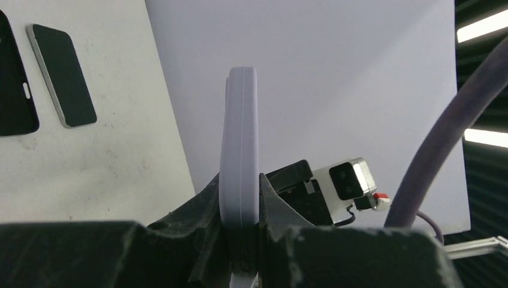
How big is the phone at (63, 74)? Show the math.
True size: about 14.5 cm
Edges: (46, 27), (81, 124)
Size in pixels = sqrt((81 - 46)^2 + (124 - 27)^2) = 103 px
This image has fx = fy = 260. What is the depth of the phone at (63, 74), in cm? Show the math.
Distance = focal length * true size / size in pixels = 260 * 14.5 / 103 = 36.6 cm
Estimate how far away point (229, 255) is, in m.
0.091
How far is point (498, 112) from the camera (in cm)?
221.1
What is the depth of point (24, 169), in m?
0.303
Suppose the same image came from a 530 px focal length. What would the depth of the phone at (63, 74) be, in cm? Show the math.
Distance = focal length * true size / size in pixels = 530 * 14.5 / 103 = 74.6 cm
